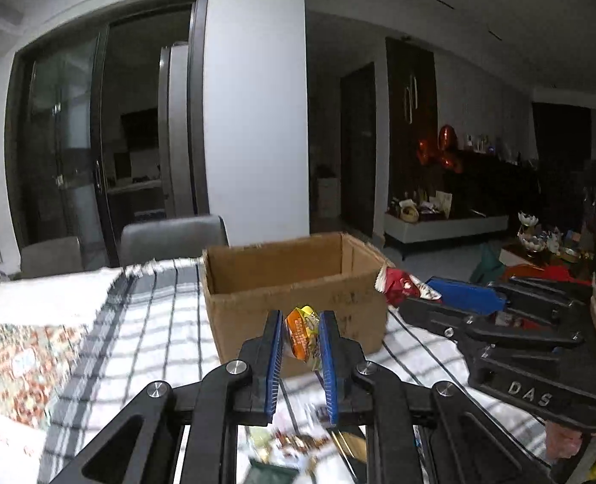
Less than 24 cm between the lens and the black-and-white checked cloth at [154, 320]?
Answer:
no
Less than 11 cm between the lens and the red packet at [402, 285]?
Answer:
no
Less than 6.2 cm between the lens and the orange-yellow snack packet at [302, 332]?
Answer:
no
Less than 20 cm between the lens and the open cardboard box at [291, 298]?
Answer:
no
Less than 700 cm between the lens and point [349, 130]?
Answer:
yes
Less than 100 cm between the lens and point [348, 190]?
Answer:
no
